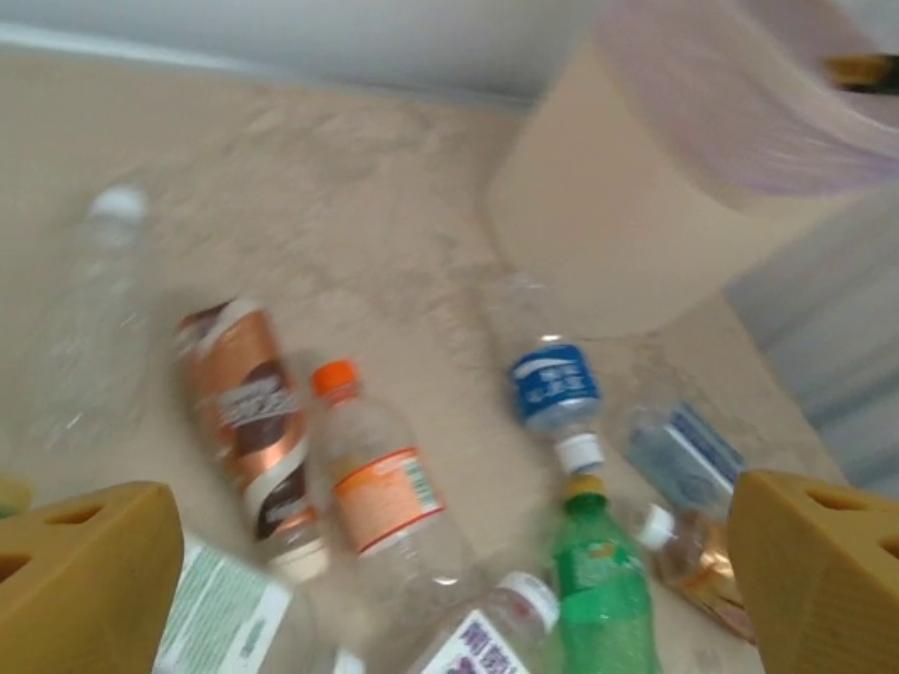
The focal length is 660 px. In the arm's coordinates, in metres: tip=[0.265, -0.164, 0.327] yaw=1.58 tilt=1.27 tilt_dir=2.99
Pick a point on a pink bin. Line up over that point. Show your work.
Pink bin: at (703, 151)
Where the gripper would land: below the picture
Gap right in the picture ~ 0.238 m
Gap up in the picture ~ 0.331 m
Picture right, in the arm's axes = (cos(yaw), sin(yaw)) = (cos(1.58), sin(1.58)) = (-0.009, 1.000)
Picture up, in the arm's axes = (-sin(yaw), cos(yaw)) = (-1.000, -0.009)
Move = gap right * picture right + gap up * picture up = 0.238 * (-0.009, 1.000) + 0.331 * (-1.000, -0.009) = (-0.333, 0.235) m
Goal = tip + move = (0.265, -0.164) + (-0.333, 0.235) = (-0.068, 0.071) m
Length of the move = sqrt((-0.333)**2 + 0.235**2) = 0.408 m
Lined up already (within 0.02 m)? 0.408 >= 0.02, so no
